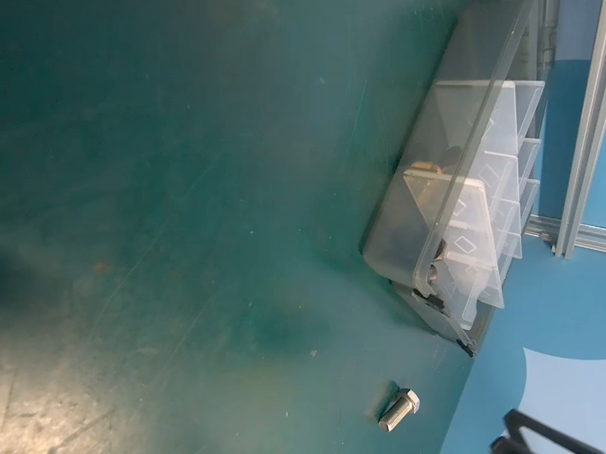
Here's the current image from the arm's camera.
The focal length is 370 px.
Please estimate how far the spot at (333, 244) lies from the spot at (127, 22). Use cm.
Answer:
14.3
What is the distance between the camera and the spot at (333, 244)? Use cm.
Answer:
21.9
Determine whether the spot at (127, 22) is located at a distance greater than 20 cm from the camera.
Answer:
no
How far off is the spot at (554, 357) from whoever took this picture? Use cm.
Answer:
66.7
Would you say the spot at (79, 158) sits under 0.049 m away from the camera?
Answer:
no
